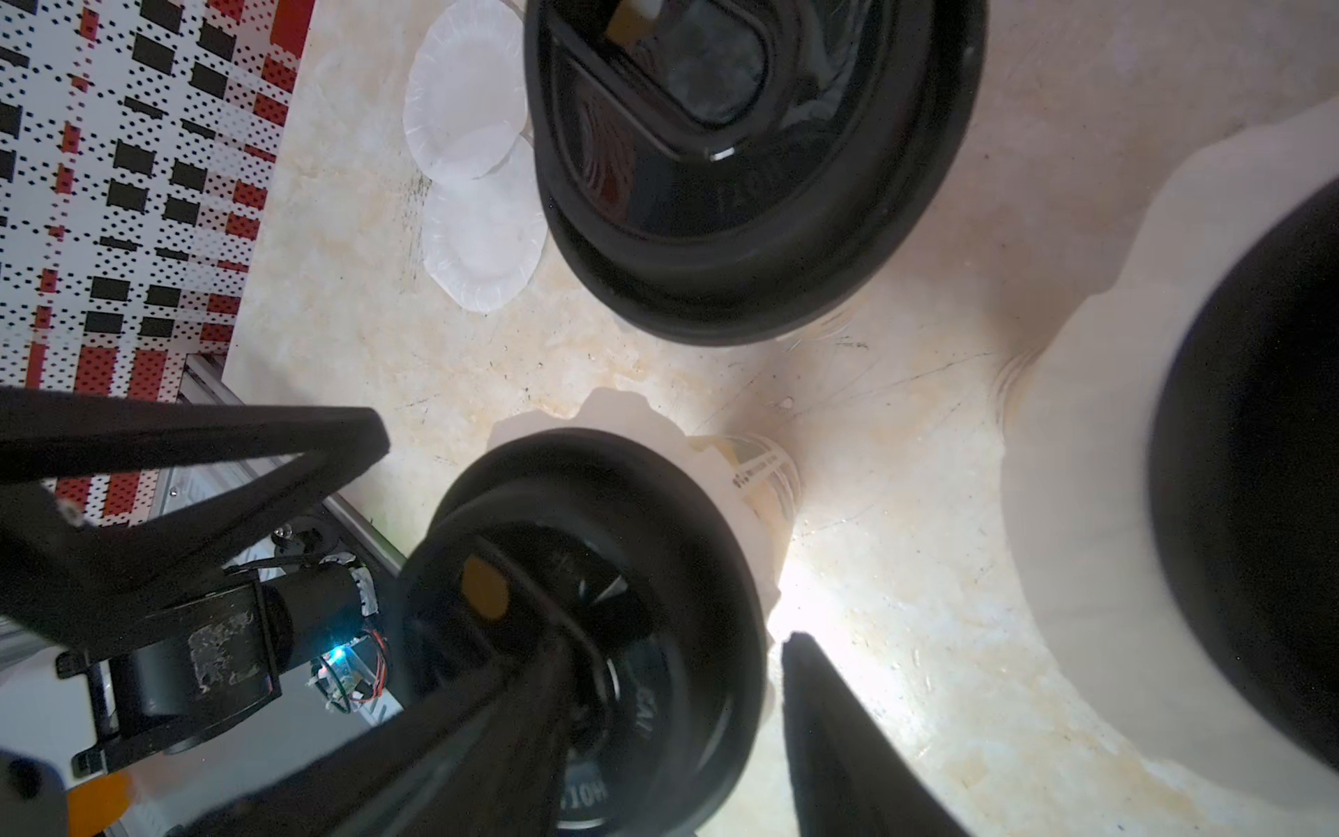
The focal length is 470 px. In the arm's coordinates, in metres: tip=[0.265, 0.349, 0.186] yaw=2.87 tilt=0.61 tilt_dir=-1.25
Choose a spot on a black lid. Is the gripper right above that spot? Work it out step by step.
Black lid: at (674, 492)
Going straight down, the gripper lands at: (676, 678)
Offset right in the image ≈ 0.001 m
Offset up in the image ≈ 0.035 m
Image right, in the arm's axes = (cos(yaw), sin(yaw)) = (cos(2.87), sin(2.87)) = (-0.963, 0.268)
Image up, in the arm's axes = (-sin(yaw), cos(yaw)) = (-0.268, -0.963)
Move = offset right * image right + offset up * image up = 0.001 * (-0.963, 0.268) + 0.035 * (-0.268, -0.963) = (-0.010, -0.033) m
Goal = tip + move = (0.265, 0.349) + (-0.010, -0.033) = (0.255, 0.316) m
Length of the move = sqrt((-0.010)^2 + (-0.033)^2) = 0.034 m
Lined up (within 0.02 m)? 0.034 >= 0.02, so no
